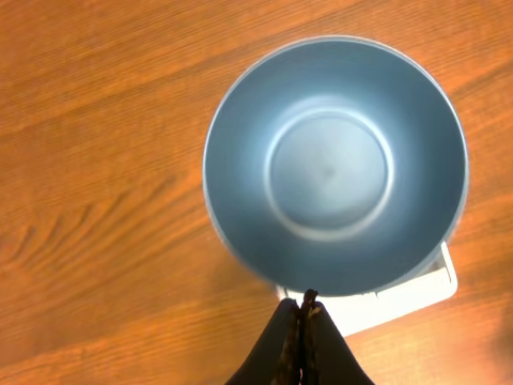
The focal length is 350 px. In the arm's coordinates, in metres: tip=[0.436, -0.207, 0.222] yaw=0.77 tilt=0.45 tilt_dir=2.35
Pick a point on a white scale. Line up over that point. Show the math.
White scale: at (362, 310)
Spot straight below the gripper: (305, 232)
Gap right in the picture ≈ 0.052 m
Gap up in the picture ≈ -0.073 m
Picture right, in the arm's axes = (cos(yaw), sin(yaw)) = (cos(0.77), sin(0.77)) = (0.718, 0.696)
Picture up, in the arm's axes = (-sin(yaw), cos(yaw)) = (-0.696, 0.718)
Move = gap right * picture right + gap up * picture up = 0.052 * (0.718, 0.696) + (-0.073) * (-0.696, 0.718) = (0.088, -0.016) m
Goal = tip + move = (0.436, -0.207) + (0.088, -0.016) = (0.524, -0.223) m
Distance to move = sqrt(0.088^2 + (-0.016)^2) = 0.089 m
Already lined up (within 0.02 m)? 0.089 >= 0.02, so no
